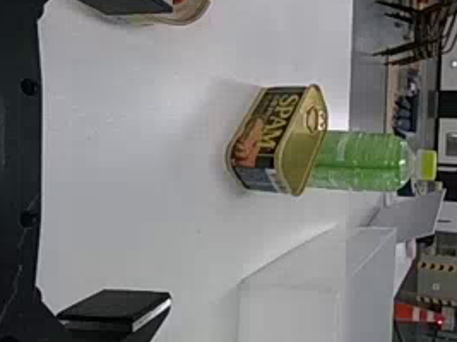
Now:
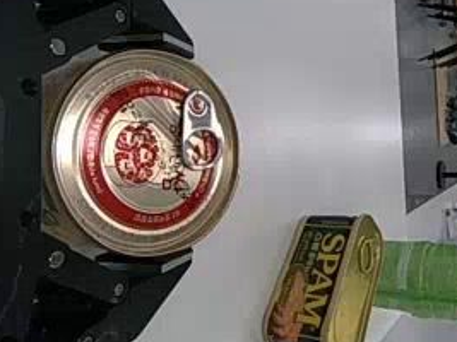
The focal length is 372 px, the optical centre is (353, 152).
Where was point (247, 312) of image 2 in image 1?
[216, 133]
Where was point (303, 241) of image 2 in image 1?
[264, 101]
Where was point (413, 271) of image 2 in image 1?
[350, 147]
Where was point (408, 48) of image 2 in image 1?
[362, 42]
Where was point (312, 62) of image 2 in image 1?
out of view
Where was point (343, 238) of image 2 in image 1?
[296, 97]
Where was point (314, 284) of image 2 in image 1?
[271, 125]
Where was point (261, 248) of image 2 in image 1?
[230, 91]
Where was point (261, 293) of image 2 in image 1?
[227, 126]
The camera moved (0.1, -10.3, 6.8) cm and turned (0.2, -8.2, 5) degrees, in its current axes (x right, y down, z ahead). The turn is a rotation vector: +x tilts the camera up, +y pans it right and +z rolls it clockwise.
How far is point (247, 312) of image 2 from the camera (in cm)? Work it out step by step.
In image 1: (216, 133)
Lens distortion: small
With the camera's turn undone = (216, 133) rotated by (-0.2, 8.2, -5) degrees = (273, 144)
Shift in y = 144 - 312 = -168 px
Pixels from centre = 144 - 152 = -8 px
Depth = (focal length * move down - pixels from centre * move ahead) / shift = (372 * (-10.3) - (-8) * 6.8) / (-168) = (-3831.6 - (-54.4)) / (-168) = -3777.2 / (-168) = 22.5 cm
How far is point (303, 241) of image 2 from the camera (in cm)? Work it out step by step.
In image 1: (264, 101)
Lens distortion: small
With the camera's turn undone = (264, 101) rotated by (-0.2, 8.2, -5) degrees = (315, 109)
Shift in y = 109 - 241 = -132 px
Pixels from centre = 109 - 152 = -43 px
Depth = (focal length * move down - pixels from centre * move ahead) / shift = (372 * (-10.3) - (-43) * 6.8) / (-132) = (-3831.6 - (-292.4)) / (-132) = -3539.2 / (-132) = 26.8 cm
